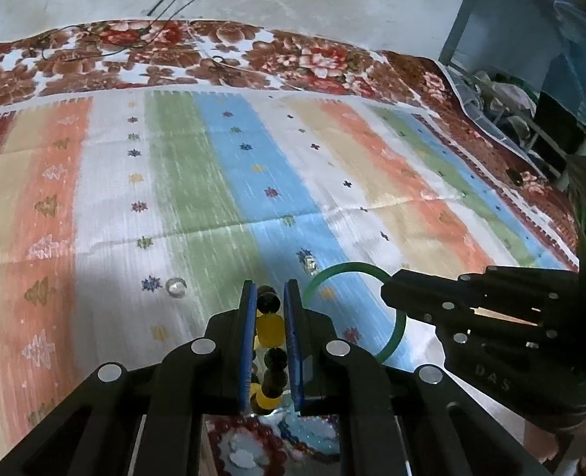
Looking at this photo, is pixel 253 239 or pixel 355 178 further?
pixel 355 178

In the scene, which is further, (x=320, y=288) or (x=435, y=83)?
(x=435, y=83)

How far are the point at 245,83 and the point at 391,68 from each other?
0.66m

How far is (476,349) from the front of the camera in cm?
10.8

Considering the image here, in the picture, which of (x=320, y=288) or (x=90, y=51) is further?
(x=90, y=51)

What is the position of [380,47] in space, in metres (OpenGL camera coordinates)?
(0.402, 0.822, -1.094)

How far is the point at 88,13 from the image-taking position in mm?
602

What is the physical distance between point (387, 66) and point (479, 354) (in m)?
1.19

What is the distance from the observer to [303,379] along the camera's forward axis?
70 mm

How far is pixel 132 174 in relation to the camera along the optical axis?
384 mm

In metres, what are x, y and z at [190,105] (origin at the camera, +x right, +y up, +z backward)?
(-0.207, 0.269, -0.548)

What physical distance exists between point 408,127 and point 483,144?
396 millimetres

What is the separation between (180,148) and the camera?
45.3cm

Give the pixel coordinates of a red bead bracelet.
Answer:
[247,458]

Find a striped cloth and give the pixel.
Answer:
(215, 188)

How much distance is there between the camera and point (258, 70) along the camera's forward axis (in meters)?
0.78

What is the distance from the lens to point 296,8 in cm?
86.7

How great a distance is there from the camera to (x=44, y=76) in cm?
47.7

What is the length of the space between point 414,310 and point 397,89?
109.9 cm
